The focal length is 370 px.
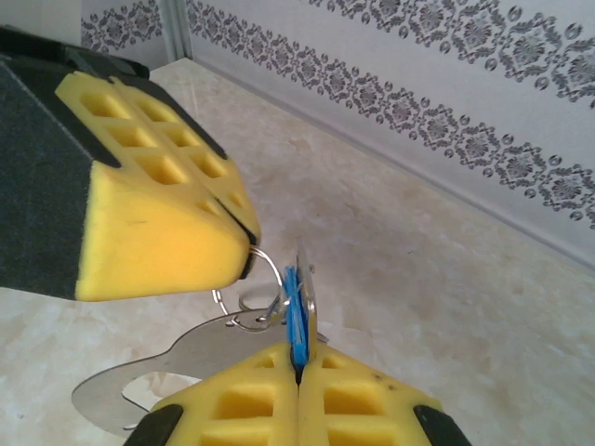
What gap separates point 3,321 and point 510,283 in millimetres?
568

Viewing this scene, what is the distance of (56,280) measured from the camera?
86mm

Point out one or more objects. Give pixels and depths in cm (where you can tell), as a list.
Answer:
- small bright-blue oval plastic tag [297,313]: 7.5 cm
- thin silver wire ring [271,268]
- grey oval carabiner-like metal keyring [162,370]

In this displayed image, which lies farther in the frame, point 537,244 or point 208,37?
point 208,37

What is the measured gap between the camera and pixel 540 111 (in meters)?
0.427

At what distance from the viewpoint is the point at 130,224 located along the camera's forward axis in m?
0.080

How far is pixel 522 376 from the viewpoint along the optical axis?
14.49 inches

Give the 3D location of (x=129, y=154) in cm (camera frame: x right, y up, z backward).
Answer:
(-3.9, 1.7, -8.5)

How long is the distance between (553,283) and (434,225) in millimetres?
156

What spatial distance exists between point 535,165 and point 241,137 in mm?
423

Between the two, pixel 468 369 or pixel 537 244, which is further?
pixel 537 244

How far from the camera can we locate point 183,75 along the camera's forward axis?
28.09 inches

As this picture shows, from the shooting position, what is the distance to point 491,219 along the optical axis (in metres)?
0.509

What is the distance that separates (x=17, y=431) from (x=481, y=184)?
0.600 m

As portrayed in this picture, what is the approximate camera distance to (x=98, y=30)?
0.655 meters

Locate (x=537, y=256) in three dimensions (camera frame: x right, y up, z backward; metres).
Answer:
(0.311, -0.039, -0.470)

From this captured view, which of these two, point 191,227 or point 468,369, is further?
point 468,369

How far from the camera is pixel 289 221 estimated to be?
48.5 cm
